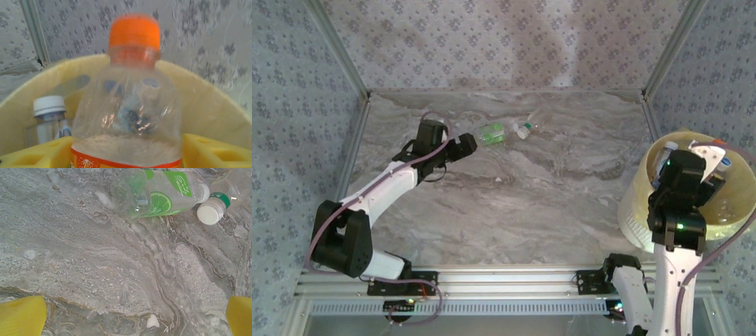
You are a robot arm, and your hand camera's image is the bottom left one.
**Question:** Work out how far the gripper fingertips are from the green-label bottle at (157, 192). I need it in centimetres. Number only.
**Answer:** 16

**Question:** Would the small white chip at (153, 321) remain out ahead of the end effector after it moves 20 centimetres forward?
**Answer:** No

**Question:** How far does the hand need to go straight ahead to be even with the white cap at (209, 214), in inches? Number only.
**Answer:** 9

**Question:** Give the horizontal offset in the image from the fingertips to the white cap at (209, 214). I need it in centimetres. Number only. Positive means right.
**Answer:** 12

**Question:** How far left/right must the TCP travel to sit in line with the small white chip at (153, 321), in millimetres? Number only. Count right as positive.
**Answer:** 26

